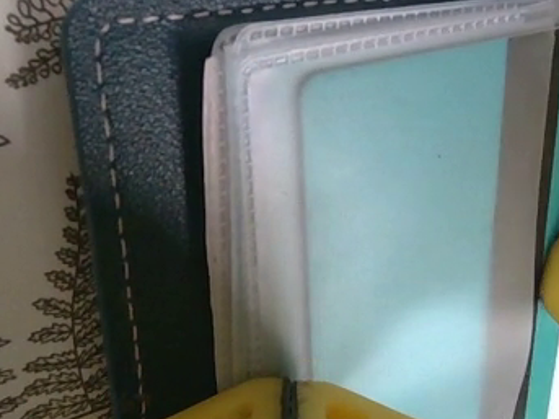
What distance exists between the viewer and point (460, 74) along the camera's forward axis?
0.301 ft

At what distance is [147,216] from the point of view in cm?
7.8

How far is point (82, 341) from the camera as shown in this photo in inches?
3.27

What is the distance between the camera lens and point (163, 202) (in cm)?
7.8

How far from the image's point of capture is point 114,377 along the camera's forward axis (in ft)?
0.269

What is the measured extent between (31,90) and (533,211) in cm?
8.4

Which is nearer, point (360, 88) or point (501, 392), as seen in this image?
point (360, 88)

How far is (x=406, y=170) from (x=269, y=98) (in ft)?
0.087

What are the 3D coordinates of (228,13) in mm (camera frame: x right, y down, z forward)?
(-6, -23, 75)

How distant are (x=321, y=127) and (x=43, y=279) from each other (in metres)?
0.040

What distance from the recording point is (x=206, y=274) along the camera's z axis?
0.084m

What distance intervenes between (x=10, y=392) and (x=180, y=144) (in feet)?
0.124

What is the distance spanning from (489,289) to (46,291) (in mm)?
73

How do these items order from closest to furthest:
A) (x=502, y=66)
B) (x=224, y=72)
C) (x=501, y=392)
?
(x=224, y=72), (x=502, y=66), (x=501, y=392)

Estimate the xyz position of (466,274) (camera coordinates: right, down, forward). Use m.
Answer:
(0.031, 0.011, 0.107)

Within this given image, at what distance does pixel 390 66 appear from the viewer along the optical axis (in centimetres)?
8.5

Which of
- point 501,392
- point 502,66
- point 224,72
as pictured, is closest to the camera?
point 224,72

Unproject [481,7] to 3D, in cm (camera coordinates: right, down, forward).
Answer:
(2.9, -2.9, 9.1)

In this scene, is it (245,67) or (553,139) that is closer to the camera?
(245,67)

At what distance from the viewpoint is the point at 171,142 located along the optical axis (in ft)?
0.249

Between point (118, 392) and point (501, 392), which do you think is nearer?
point (118, 392)

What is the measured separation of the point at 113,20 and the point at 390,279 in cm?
5.6

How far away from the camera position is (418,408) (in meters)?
0.111
